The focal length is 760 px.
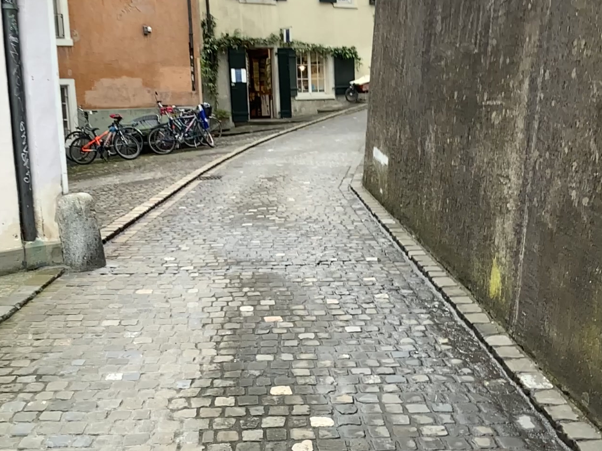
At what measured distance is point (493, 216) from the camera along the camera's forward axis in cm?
424

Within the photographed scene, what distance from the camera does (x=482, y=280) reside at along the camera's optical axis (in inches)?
172

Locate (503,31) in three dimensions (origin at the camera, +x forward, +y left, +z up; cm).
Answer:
(416, -110, 106)

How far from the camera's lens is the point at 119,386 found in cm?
339

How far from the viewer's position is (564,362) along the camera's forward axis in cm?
322

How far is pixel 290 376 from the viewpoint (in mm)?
3503

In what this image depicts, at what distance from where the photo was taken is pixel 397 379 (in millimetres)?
3456

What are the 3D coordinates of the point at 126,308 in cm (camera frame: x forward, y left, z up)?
(447, 103, -49)

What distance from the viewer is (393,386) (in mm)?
3383

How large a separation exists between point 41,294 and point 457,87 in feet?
9.76

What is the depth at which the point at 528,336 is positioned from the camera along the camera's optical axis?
3.63 metres

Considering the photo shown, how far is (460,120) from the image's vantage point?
4.90 meters

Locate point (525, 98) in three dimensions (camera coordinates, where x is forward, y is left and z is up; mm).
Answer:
(3810, -1118, 633)

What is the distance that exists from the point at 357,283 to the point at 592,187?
6.79 feet
